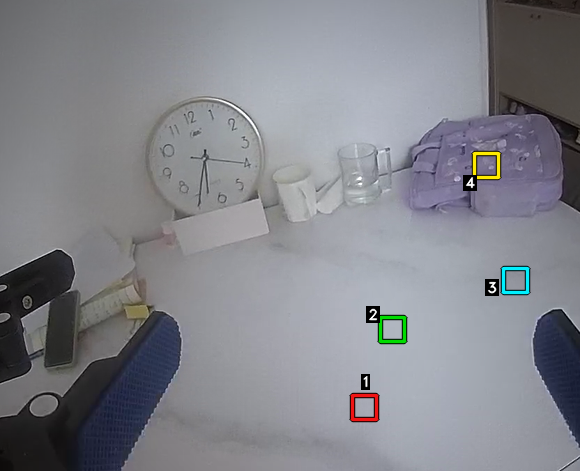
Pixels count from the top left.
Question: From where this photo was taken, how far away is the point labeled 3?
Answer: About 65.3 centimetres

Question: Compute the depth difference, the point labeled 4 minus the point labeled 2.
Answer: About 16.9 centimetres

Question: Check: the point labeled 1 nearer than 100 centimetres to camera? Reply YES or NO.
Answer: YES

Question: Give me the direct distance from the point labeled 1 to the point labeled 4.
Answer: About 55.4 centimetres

